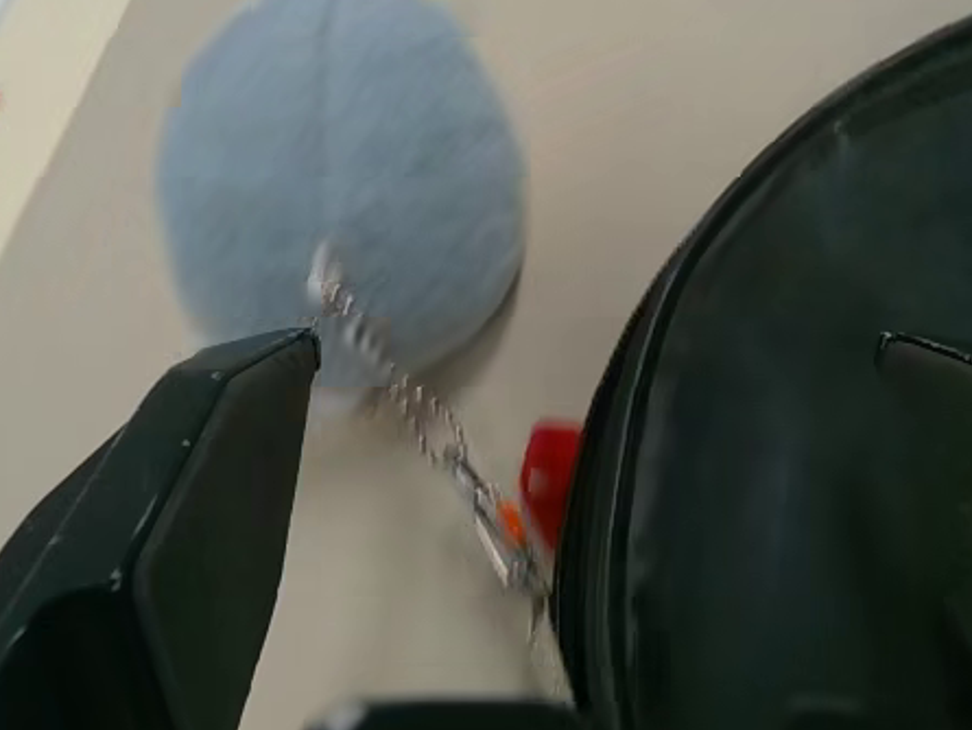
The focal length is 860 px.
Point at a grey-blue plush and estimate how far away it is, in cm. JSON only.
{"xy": [339, 119], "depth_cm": 16.4}
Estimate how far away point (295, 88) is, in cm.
16.2
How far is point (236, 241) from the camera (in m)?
0.16
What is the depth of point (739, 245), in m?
0.14
